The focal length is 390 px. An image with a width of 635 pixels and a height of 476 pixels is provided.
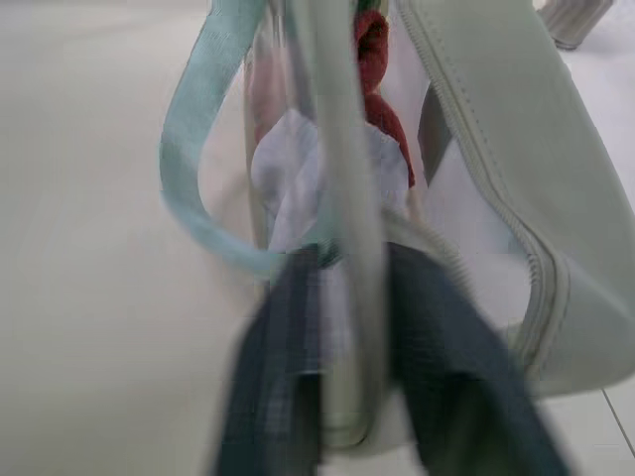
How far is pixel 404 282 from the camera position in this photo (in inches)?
2.77

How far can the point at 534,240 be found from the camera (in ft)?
0.31

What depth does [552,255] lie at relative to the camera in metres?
0.09

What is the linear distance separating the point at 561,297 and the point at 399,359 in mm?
45

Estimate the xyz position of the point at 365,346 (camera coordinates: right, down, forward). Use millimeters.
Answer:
(10, 21, 73)

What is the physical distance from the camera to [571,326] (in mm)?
86

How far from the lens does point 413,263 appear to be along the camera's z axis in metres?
0.07

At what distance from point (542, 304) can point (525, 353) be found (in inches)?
0.45

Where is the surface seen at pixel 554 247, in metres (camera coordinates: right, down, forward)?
(0.060, 0.003, 0.097)

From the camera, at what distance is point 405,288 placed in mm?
69

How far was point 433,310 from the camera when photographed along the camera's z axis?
0.214ft

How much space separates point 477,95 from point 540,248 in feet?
0.16

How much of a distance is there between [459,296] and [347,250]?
0.02m

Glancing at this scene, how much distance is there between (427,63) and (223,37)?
0.239 feet

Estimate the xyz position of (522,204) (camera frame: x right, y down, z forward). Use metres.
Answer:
(0.056, -0.009, 0.105)

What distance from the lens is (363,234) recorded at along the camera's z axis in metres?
0.08

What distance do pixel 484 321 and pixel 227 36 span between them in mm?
127

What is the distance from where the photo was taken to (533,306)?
3.39 inches
